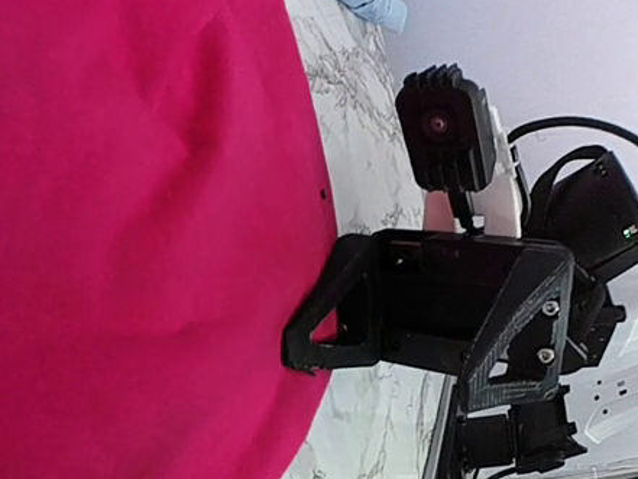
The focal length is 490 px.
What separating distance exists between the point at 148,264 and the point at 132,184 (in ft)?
0.066

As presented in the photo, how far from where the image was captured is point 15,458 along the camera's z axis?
7.0 cm

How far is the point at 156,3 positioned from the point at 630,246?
0.257m

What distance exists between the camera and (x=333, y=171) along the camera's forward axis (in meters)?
0.312

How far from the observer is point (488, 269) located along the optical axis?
0.207 meters

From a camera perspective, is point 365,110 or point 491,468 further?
point 491,468

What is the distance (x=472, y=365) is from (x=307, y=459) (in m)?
0.094

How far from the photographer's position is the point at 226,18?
165 millimetres

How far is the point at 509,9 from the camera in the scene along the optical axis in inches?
23.60

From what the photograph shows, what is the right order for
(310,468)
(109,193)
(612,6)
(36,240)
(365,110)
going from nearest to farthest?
(36,240), (109,193), (310,468), (365,110), (612,6)

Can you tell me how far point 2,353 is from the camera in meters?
0.073

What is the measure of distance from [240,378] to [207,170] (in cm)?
6.3

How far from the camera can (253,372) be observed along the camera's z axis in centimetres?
15.2

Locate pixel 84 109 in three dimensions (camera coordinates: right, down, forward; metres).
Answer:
(-0.055, -0.031, 0.104)

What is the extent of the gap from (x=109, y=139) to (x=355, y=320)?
0.513 feet

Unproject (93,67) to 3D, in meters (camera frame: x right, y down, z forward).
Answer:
(-0.056, -0.044, 0.109)

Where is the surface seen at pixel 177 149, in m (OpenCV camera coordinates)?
(-0.040, -0.026, 0.133)

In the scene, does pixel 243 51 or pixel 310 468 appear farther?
pixel 310 468

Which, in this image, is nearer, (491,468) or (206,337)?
(206,337)

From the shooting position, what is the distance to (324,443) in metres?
0.219

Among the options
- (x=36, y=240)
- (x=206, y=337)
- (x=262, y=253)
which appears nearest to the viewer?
(x=36, y=240)

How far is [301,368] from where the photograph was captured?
0.189m

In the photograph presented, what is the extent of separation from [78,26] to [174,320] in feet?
0.255
